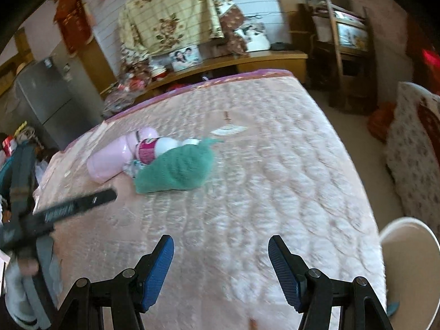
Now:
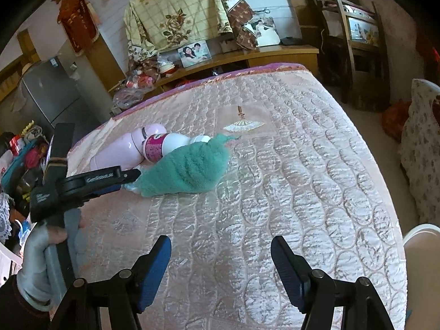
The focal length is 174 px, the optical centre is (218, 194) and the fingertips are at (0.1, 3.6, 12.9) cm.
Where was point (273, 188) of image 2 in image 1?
[254, 184]
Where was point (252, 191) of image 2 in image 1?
[236, 187]
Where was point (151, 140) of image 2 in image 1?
[144, 144]
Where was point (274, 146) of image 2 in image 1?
[256, 148]
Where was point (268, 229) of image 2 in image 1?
[249, 219]
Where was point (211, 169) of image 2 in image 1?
[200, 168]
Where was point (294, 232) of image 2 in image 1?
[272, 222]
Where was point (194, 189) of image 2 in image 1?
[184, 186]
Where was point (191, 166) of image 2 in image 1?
[182, 165]
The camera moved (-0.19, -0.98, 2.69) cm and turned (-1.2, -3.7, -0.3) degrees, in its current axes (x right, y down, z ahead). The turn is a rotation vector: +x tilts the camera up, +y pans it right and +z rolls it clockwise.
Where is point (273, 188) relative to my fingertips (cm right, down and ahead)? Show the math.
Same point in image 1: (254, 184)
Lens distortion: small
With the camera's turn undone = (254, 184) rotated by (1.2, 3.7, 0.3) degrees = (266, 180)
Parallax in y = 180 - 188 = -8 px, too small to triangulate
Estimated depth ≈ 18.9 cm
Right of the camera ≈ 6.2 cm
Down from the camera ≈ -0.7 cm
Offset = (right, down, depth) - fingertips = (6.2, -0.7, 18.9) - (0.1, 3.6, 12.9) = (6.1, -4.3, 6.0) cm
Would closing now pinch that exact spot? no
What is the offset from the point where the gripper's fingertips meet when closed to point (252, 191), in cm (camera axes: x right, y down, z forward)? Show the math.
Same point in image 1: (236, 187)
Lens distortion: small
With the camera's turn undone = (236, 187) rotated by (1.2, 3.7, 0.3) degrees = (248, 183)
Parallax in y = 183 - 191 = -8 px, too small to triangulate
Estimated depth ≈ 19.7 cm
Right of the camera = (x - centre x) · depth / focal length = (252 - 218) · 19.7 / 174 = 3.8 cm
Down from the camera = (y - centre y) · depth / focal length = (191 - 194) · 19.7 / 174 = -0.3 cm
Offset = (right, down, depth) - fingertips = (3.8, -0.3, 19.7) - (0.1, 3.6, 12.9) = (3.7, -3.9, 6.8) cm
Would closing now pinch that exact spot? no
